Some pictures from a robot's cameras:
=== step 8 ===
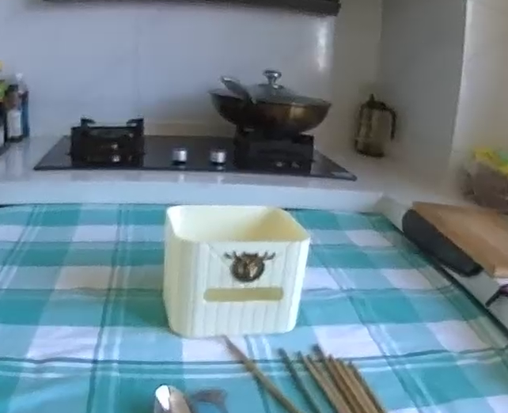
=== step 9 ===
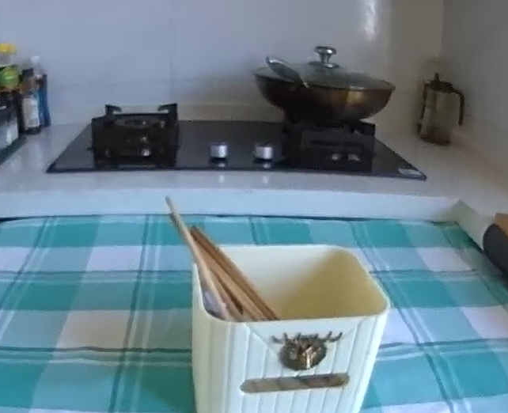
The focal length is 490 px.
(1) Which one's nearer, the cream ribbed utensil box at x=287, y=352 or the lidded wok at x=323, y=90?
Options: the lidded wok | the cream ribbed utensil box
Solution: the cream ribbed utensil box
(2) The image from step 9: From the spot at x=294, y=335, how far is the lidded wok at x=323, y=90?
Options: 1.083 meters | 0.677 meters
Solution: 0.677 meters
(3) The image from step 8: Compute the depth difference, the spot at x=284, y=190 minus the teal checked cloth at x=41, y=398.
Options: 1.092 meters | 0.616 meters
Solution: 0.616 meters
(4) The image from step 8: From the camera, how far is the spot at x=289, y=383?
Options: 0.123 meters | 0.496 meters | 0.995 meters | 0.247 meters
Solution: 0.496 meters
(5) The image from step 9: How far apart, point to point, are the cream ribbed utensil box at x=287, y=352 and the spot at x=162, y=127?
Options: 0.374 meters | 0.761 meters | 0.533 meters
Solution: 0.761 meters
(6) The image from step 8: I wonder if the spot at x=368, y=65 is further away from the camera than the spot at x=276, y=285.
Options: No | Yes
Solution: Yes
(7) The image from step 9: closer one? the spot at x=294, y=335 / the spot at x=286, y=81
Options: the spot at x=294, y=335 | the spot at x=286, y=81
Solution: the spot at x=294, y=335
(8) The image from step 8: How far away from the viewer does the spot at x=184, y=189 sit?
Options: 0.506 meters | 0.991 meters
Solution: 0.991 meters
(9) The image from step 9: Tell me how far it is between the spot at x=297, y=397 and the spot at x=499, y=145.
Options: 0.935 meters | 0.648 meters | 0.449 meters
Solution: 0.935 meters
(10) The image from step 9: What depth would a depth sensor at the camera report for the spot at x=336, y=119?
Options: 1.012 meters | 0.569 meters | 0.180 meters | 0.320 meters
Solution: 1.012 meters
